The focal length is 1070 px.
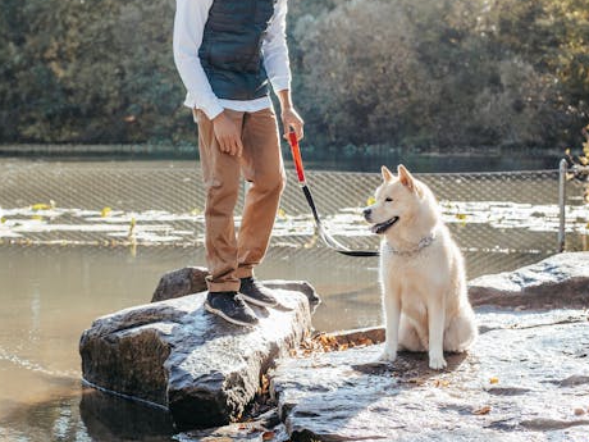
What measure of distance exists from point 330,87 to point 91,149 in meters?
9.46

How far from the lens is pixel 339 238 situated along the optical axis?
13222 mm

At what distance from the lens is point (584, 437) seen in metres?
4.10

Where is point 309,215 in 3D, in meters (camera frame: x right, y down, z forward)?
(0.21, -0.07, 15.60)

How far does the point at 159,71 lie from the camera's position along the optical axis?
4070cm

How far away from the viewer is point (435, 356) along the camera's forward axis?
5.20 meters

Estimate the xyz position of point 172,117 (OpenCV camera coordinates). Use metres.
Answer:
(-4.63, -3.93, 40.44)

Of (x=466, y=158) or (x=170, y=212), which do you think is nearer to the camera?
(x=170, y=212)

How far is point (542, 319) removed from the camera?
6.45m

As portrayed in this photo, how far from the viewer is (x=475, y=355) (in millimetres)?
5438

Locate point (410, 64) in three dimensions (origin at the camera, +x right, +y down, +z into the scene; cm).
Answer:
(382, -516, 3562)

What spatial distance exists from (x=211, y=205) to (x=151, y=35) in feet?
120

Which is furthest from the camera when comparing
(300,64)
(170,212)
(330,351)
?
(300,64)

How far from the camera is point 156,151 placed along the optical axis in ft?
125

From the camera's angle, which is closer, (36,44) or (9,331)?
(9,331)

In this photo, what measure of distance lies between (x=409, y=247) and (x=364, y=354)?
81 cm

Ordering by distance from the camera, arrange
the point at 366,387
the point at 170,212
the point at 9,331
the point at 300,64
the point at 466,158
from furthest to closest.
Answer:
1. the point at 300,64
2. the point at 466,158
3. the point at 170,212
4. the point at 9,331
5. the point at 366,387

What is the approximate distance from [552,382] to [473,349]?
705mm

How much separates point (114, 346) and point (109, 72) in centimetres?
3618

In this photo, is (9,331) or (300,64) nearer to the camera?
(9,331)

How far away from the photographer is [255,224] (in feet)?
19.5

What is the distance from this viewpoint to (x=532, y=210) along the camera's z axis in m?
16.1

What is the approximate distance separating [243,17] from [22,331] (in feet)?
10.3
